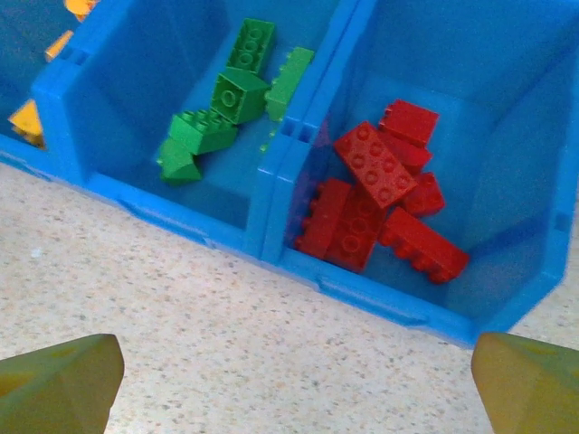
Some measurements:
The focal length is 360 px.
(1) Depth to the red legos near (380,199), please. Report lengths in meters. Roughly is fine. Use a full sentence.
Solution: The red legos lies at roughly 0.26 m from the camera.
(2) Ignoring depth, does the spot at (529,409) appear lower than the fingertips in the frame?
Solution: Yes.
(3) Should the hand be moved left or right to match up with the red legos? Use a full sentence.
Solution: The red legos is positioned to the gripper's right.
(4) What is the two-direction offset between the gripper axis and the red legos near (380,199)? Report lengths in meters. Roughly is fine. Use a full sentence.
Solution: The in-plane displacement from the gripper axis to the red legos near (380,199) amounts to 0.06 m to the right and 0.03 m down.
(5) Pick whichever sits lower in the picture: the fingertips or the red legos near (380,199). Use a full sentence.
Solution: The fingertips are lower in the picture.
